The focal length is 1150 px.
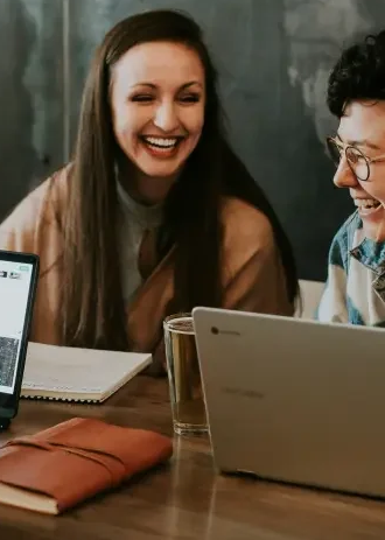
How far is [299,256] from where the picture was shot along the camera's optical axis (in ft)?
7.66

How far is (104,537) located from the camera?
4.15 ft

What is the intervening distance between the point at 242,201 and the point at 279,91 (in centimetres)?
24

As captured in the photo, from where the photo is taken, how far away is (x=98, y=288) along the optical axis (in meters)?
2.35

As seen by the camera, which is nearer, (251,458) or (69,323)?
(251,458)

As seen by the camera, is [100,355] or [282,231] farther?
[282,231]

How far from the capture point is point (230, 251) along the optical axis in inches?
92.2

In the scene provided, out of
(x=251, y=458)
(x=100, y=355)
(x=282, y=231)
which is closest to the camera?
(x=251, y=458)

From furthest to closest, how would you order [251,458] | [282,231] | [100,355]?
1. [282,231]
2. [100,355]
3. [251,458]

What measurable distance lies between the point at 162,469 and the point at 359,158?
0.63 m

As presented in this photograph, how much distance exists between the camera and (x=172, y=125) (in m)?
2.33

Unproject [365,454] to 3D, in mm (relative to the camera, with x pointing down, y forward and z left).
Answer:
(221, 1379, -208)

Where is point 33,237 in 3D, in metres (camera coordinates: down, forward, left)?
(-0.07, 2.54, 0.35)

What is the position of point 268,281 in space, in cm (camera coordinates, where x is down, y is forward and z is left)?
(2, 234, -16)

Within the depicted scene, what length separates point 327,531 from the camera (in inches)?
50.9

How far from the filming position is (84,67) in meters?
2.55

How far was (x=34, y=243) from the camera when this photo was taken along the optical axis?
252cm

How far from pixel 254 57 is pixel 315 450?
111 cm

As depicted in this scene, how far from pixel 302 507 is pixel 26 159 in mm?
1506

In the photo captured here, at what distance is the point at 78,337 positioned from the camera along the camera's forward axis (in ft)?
7.63

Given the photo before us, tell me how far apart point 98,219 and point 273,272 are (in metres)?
0.38

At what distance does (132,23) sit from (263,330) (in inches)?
47.3

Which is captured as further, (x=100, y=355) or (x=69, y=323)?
(x=69, y=323)
